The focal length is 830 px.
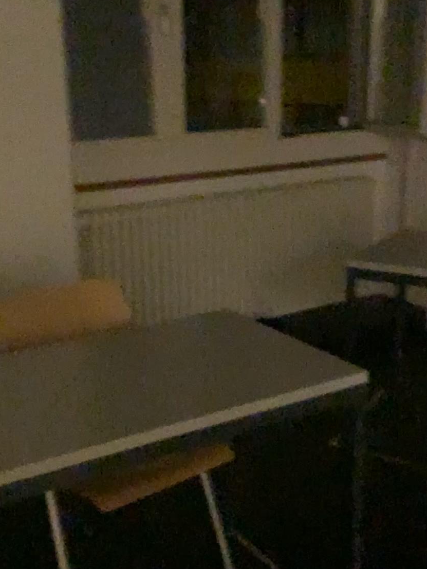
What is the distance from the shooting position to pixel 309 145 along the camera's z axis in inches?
163

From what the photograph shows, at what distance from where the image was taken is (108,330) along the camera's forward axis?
7.56ft

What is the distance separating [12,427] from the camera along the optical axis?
1637 mm

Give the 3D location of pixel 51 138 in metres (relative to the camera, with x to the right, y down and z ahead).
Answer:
(-0.56, -0.50, 2.83)

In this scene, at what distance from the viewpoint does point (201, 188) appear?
146 inches

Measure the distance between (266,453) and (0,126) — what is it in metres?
1.49

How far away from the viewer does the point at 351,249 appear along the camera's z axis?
165 inches

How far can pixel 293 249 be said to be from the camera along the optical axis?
404 centimetres

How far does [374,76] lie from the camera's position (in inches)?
170

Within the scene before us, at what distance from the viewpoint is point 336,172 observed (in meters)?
4.21

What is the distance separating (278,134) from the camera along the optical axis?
13.4ft

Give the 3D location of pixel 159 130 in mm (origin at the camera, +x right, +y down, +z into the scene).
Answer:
(-243, -688, 3682)

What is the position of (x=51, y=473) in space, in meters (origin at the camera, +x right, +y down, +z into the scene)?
(-0.30, 0.35, 1.54)
